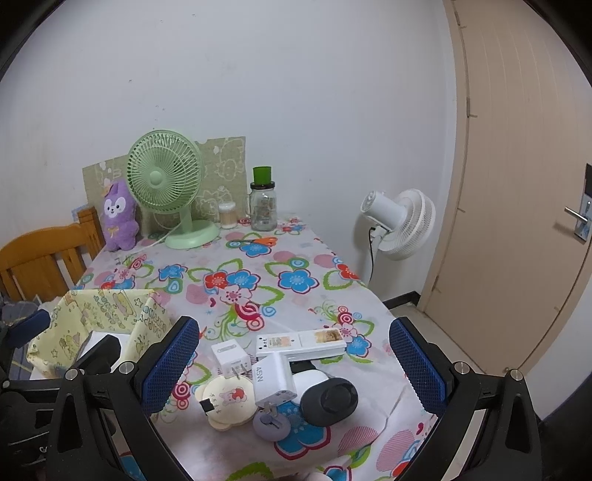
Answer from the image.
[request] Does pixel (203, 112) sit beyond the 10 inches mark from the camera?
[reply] yes
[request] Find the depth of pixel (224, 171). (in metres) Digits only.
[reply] 0.689
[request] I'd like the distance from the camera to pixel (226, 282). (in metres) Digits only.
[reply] 0.451
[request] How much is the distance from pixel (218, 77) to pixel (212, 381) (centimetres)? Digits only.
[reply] 78.1
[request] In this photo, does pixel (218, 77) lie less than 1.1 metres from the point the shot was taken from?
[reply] yes
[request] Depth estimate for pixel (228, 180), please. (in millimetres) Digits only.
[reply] 707
